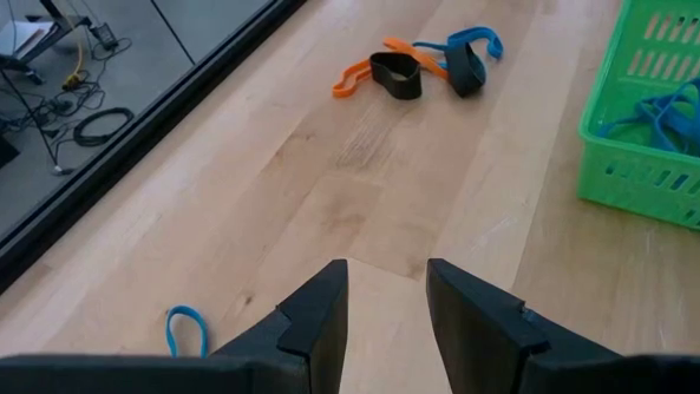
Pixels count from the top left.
- Should the hand be moved left or right to match up with the green basket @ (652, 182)?
- Right
- The green basket — how far ahead of the fingertips along the approach axis, in m?
- ~0.086 m
- Where does the green basket lie vertically with respect to the gripper's line of approach, according to the wrist camera, in m?
- 0.007 m up
